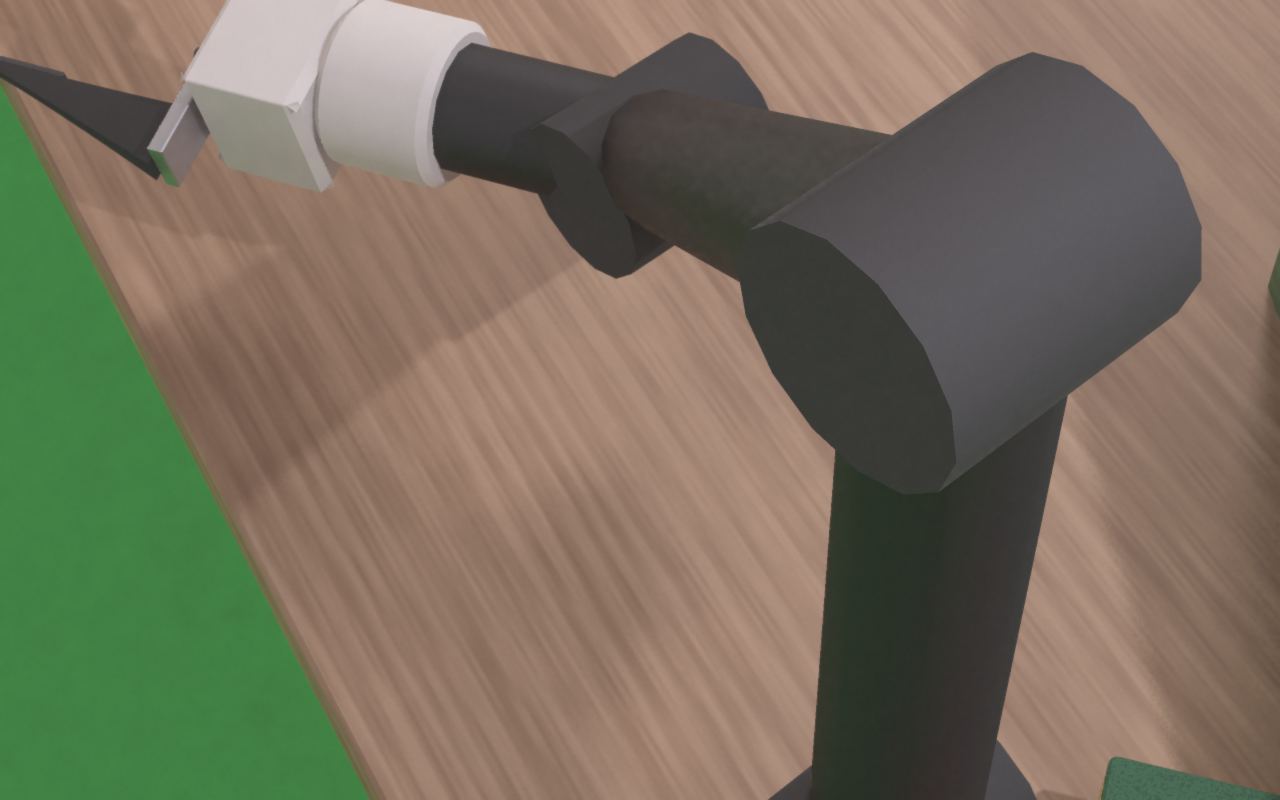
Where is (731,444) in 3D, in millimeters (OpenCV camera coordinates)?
(32, 16, 831)

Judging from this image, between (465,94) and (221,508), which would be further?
(221,508)

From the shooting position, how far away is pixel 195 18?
96.2 centimetres

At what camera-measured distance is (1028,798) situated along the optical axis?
612mm

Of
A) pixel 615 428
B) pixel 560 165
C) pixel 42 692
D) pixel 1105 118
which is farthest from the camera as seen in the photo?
pixel 42 692

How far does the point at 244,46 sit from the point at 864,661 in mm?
371

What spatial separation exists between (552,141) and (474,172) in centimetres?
4.2

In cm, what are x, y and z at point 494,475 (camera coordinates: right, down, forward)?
(-5.1, 2.6, 82.5)

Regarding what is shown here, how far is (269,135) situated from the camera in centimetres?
79.4

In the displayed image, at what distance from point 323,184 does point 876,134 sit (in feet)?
1.18

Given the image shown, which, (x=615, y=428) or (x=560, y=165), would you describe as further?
(x=615, y=428)

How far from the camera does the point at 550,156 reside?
761mm

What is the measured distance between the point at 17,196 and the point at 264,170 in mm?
1245

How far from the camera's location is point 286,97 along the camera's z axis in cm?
77.4

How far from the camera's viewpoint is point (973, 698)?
0.52m

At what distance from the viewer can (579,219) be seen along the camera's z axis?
2.529 ft

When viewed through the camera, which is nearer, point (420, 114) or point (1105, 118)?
point (1105, 118)

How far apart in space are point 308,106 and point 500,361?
0.413ft

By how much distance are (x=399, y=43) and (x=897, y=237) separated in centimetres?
40.3

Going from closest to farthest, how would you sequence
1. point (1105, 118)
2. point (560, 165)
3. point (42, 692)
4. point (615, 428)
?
point (1105, 118) < point (560, 165) < point (615, 428) < point (42, 692)

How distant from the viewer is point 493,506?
818 mm

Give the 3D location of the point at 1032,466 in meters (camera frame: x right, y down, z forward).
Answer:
(0.076, 0.013, 0.455)

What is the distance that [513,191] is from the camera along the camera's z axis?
90.3 centimetres
